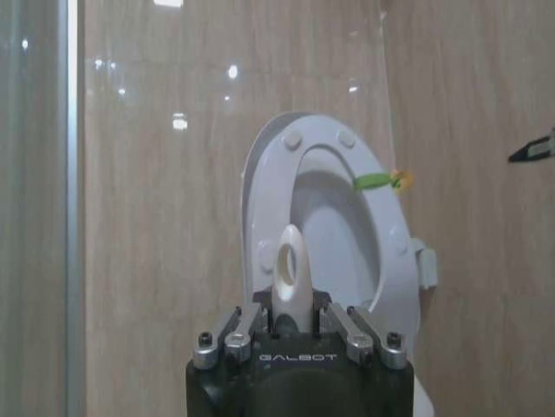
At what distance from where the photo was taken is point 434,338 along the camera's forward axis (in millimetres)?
953

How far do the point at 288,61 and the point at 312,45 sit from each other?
114 millimetres

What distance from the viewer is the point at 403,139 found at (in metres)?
1.060

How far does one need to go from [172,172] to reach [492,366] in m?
0.996

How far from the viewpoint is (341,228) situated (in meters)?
0.700

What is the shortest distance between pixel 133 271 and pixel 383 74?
39.91 inches

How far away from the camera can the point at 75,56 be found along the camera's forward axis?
0.799 metres

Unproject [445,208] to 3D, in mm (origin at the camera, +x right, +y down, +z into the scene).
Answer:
(550, -7, 914)

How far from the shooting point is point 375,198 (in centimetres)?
63.0

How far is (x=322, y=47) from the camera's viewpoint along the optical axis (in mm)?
1034

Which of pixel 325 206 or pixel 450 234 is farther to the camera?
pixel 450 234

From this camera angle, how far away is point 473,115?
819 mm

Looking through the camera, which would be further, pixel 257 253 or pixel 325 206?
pixel 325 206

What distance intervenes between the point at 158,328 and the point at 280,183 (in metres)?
0.460

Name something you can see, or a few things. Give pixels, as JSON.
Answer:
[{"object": "toilet brush", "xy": [289, 276]}]

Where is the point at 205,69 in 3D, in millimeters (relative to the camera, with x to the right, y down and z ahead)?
(-230, -342, 908)

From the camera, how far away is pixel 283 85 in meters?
0.963

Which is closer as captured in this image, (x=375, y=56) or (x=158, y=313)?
(x=158, y=313)
